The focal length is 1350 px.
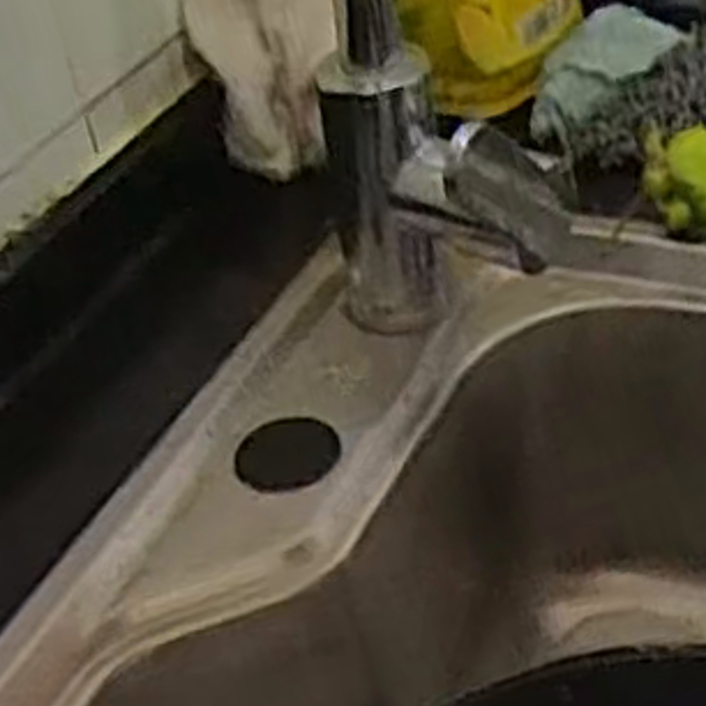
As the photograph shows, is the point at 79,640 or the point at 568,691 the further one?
the point at 568,691

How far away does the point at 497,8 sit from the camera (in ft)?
2.093

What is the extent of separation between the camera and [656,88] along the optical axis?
25.29 inches

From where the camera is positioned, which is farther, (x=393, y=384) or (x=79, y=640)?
(x=393, y=384)

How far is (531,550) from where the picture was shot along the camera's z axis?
62.4 centimetres

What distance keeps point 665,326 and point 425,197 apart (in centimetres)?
12.5

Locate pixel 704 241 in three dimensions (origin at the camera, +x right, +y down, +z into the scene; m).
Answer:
(0.151, -0.048, 0.573)

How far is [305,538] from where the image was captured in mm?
484

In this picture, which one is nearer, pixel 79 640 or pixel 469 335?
pixel 79 640

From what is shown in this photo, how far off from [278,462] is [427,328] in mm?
99

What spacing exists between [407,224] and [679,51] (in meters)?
0.196

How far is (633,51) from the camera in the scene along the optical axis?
64.8 centimetres

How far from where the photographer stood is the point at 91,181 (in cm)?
61.6

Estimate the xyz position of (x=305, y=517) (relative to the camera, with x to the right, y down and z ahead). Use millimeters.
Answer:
(-17, 60, 490)

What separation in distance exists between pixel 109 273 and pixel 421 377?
0.156 meters

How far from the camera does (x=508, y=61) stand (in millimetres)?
660

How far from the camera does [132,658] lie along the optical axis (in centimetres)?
45.3

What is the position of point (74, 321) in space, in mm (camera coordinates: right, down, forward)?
(-118, -13, 586)

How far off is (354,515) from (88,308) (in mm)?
172

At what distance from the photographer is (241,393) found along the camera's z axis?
0.531 meters

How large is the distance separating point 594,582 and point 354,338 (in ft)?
0.565
